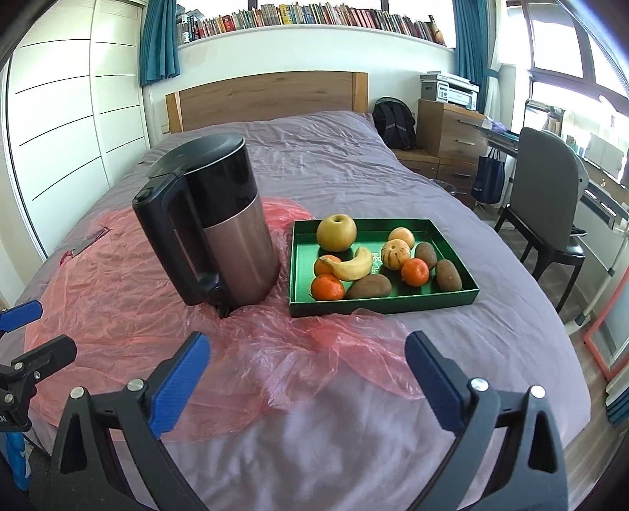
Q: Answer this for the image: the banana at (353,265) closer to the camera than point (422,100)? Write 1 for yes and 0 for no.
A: 1
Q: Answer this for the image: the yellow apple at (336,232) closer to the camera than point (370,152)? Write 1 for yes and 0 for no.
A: 1
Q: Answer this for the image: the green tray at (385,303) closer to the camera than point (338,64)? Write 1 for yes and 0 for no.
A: 1
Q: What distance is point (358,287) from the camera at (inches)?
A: About 12.9 inches from the camera.
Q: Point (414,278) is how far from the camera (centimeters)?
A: Around 34.3 centimeters.
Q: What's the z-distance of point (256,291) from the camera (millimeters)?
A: Close to 353 millimeters.
